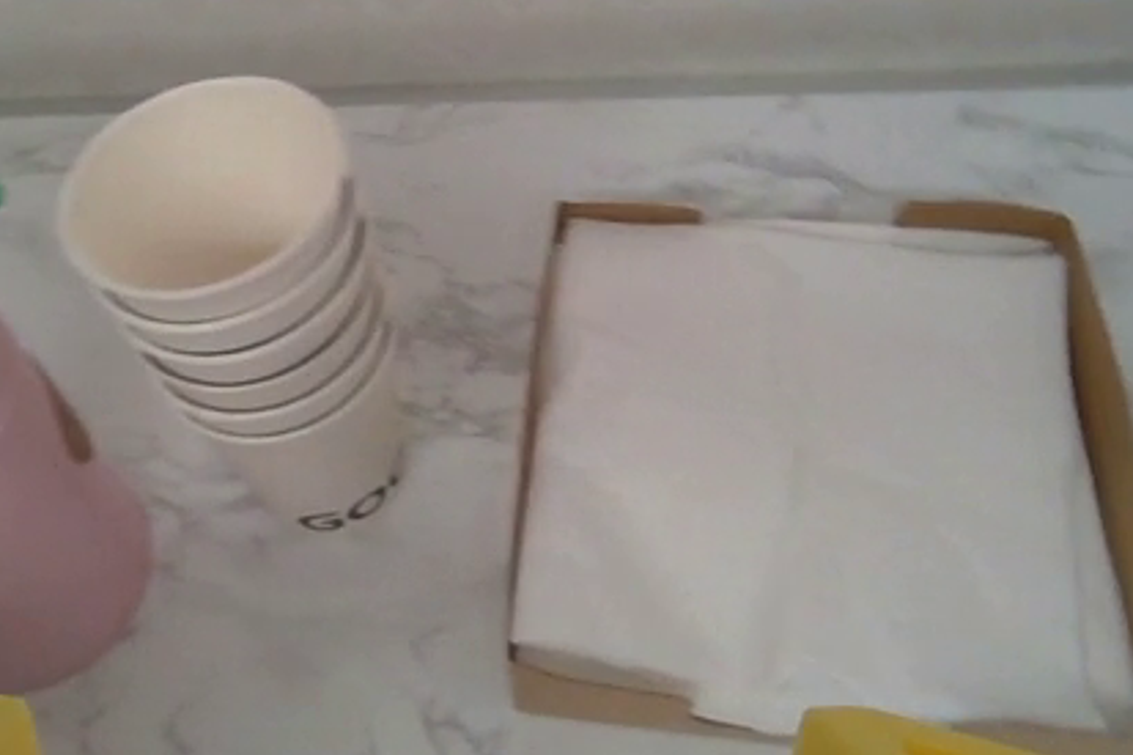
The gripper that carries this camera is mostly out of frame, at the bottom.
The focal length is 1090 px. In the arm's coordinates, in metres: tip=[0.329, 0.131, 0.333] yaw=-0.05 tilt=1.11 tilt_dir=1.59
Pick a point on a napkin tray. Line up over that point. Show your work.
Napkin tray: at (1123, 470)
Going straight down, the gripper lands: below the image
Offset right in the image ≈ 0.211 m
Offset up in the image ≈ 0.165 m
Image right, in the arm's axes = (cos(yaw), sin(yaw)) = (cos(-0.05), sin(-0.05)) = (0.999, -0.050)
Image up, in the arm's axes = (-sin(yaw), cos(yaw)) = (0.050, 0.999)
Move = offset right · image right + offset up · image up = 0.211 · (0.999, -0.050) + 0.165 · (0.050, 0.999) = (0.219, 0.154) m
New position = tip + move = (0.329, 0.131) + (0.219, 0.154) = (0.548, 0.285) m
Length of the move = √(0.219² + 0.154²) = 0.268 m
Lined up to begin with (within 0.02 m)? 0.268 ≥ 0.02, so no
